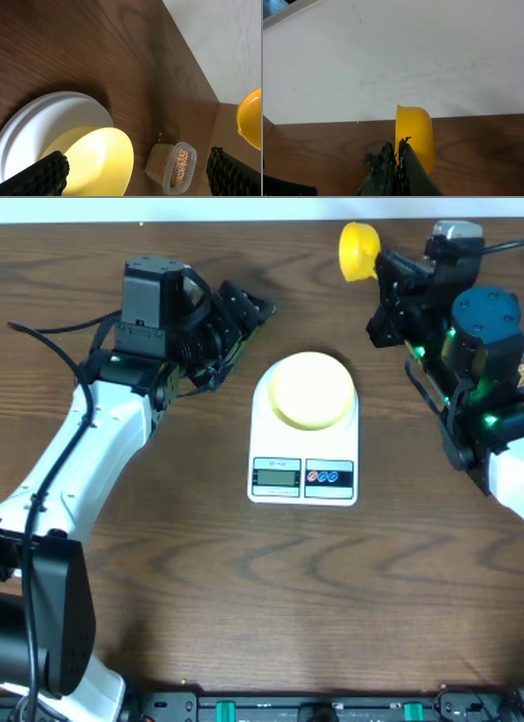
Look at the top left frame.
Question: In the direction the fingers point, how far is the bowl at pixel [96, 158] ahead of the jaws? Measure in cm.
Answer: 11.2cm

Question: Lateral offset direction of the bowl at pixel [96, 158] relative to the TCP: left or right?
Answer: left

